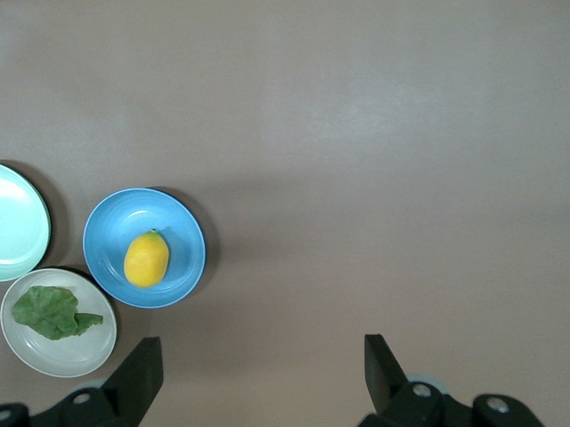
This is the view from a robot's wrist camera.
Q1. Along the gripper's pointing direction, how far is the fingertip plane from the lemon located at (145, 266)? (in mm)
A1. 338 mm

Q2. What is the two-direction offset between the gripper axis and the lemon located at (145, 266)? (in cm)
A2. Left by 19.4 cm, down by 5.5 cm

